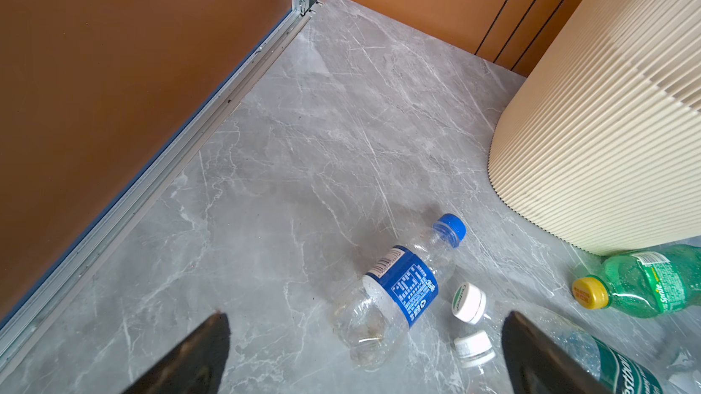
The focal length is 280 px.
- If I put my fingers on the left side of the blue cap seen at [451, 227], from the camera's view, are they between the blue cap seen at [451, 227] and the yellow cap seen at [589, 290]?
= no
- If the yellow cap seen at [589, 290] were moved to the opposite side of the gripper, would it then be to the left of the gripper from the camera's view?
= yes
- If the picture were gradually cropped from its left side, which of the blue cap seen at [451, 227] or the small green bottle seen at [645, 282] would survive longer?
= the small green bottle
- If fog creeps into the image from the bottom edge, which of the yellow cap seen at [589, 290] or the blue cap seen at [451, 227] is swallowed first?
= the yellow cap
